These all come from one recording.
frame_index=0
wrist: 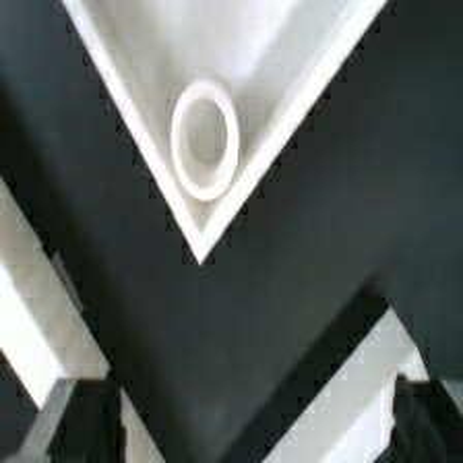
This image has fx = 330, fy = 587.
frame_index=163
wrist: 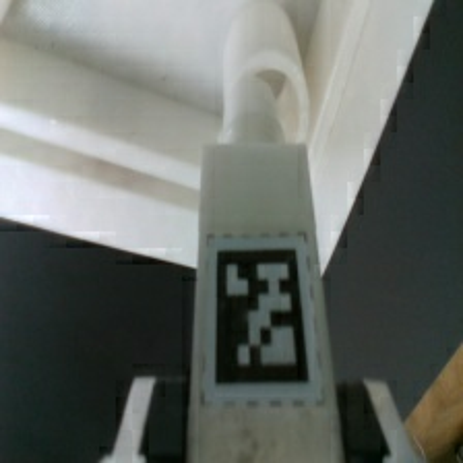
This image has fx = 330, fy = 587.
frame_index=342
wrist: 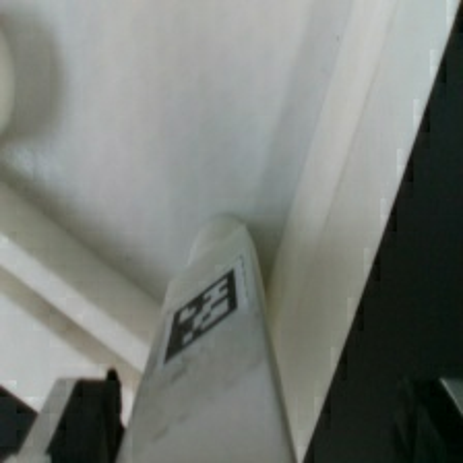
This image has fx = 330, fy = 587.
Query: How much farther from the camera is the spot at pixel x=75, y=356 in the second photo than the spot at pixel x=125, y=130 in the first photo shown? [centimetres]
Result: 4.1 cm
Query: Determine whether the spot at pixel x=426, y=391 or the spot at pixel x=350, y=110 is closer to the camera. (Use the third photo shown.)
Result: the spot at pixel x=426, y=391
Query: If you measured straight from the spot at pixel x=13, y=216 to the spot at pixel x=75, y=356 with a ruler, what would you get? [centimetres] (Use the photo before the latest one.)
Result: 10.2 cm
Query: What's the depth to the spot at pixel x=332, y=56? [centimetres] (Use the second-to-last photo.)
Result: 12.0 cm
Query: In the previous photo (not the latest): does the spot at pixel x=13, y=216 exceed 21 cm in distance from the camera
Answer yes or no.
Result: no
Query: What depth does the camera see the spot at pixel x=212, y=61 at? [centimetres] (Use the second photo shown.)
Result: 14.2 cm
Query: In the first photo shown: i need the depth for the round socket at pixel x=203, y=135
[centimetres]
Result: 18.3 cm
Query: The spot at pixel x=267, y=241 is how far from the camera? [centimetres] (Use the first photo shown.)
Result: 19.6 cm
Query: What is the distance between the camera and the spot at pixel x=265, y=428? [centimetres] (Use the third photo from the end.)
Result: 21.8 cm
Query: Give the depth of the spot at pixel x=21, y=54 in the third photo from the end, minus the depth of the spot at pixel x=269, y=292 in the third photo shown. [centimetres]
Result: 3.0 cm
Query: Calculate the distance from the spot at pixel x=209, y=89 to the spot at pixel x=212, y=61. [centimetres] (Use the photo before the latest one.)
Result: 0.8 cm
